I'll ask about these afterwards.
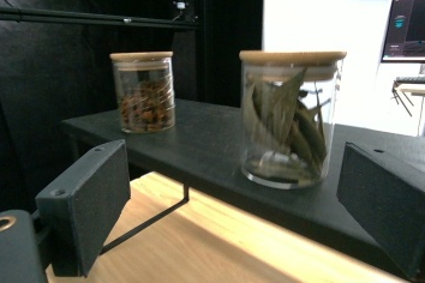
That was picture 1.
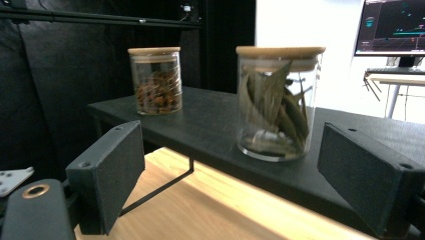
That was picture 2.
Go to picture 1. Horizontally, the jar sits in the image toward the right.
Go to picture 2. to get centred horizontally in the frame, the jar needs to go left.
